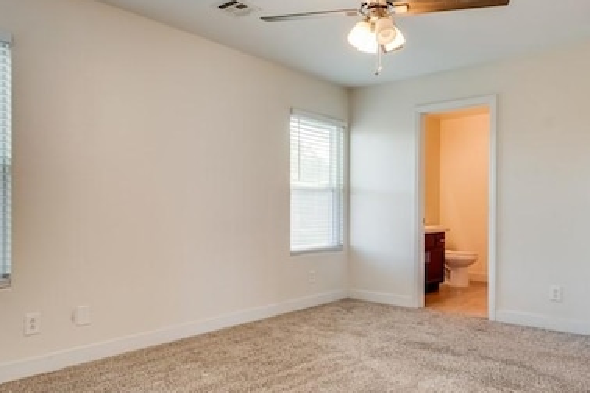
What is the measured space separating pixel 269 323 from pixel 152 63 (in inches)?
92.9

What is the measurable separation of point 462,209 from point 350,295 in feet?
8.19

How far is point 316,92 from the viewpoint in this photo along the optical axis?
5026mm

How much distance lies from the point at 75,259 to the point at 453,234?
17.3 ft

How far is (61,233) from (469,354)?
289 centimetres

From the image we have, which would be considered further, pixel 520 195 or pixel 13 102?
pixel 520 195

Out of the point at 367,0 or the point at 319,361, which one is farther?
the point at 319,361

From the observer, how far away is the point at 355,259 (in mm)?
5299

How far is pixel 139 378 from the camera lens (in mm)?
2810

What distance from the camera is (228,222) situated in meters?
4.10

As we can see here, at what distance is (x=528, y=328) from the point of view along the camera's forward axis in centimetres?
388

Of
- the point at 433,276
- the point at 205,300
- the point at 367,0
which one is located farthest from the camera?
the point at 433,276

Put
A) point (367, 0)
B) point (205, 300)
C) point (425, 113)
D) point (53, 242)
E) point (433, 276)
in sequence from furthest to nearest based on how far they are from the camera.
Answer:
1. point (433, 276)
2. point (425, 113)
3. point (205, 300)
4. point (53, 242)
5. point (367, 0)

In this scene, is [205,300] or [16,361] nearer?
[16,361]

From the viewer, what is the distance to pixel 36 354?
2912 mm

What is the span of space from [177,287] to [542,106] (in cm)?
348

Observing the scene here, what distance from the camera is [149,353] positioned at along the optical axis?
3.30 m

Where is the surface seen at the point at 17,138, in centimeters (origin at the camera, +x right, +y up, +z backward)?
(-166, 34, -290)

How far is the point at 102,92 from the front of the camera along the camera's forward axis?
10.8 feet

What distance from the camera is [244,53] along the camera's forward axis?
14.1 feet

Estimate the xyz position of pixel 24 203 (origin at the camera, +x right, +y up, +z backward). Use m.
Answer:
(-1.64, -0.05, -2.90)

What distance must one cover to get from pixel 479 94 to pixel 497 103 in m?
0.20

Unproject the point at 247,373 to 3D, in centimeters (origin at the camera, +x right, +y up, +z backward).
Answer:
(-30, -112, -286)
